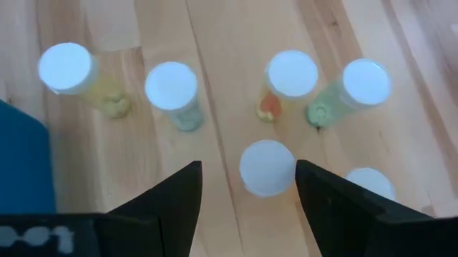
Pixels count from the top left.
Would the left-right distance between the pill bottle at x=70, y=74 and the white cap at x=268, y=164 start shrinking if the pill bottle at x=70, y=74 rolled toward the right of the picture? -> yes
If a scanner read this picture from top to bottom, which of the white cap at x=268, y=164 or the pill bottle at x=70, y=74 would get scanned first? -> the pill bottle
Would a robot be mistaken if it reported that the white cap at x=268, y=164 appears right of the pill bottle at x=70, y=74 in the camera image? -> no
